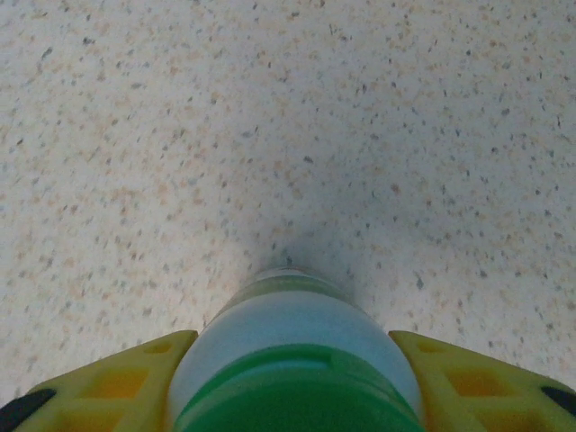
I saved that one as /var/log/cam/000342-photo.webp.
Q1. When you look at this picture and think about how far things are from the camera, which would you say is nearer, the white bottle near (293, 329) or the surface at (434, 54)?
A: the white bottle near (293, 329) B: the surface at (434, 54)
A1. A

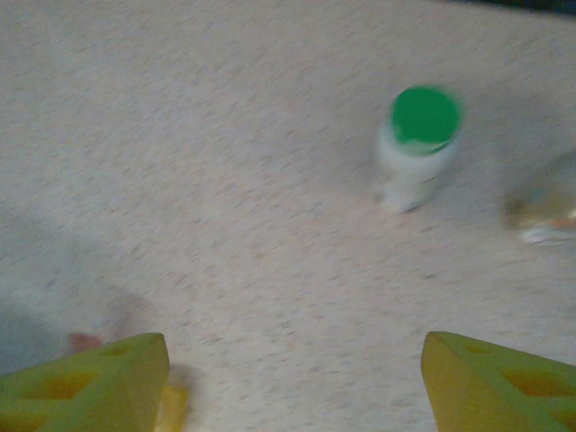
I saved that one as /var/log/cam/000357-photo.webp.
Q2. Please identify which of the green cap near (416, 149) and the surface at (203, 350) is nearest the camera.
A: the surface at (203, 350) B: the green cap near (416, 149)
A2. B

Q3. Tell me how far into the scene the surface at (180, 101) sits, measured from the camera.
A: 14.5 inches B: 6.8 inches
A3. A

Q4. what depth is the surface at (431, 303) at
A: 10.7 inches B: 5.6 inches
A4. A

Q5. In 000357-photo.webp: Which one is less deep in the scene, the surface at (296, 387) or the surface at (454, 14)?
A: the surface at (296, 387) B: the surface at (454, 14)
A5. A

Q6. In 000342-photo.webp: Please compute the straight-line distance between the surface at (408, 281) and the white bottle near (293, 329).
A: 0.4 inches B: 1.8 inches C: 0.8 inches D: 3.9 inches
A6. D

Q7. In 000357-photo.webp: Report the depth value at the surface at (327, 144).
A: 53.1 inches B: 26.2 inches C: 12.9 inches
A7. C

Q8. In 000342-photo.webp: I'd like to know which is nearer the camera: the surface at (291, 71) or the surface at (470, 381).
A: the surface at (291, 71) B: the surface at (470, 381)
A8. B

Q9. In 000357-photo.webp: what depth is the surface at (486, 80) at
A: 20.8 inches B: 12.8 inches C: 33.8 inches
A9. B

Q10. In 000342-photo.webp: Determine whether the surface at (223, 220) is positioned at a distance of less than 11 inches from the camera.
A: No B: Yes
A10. B

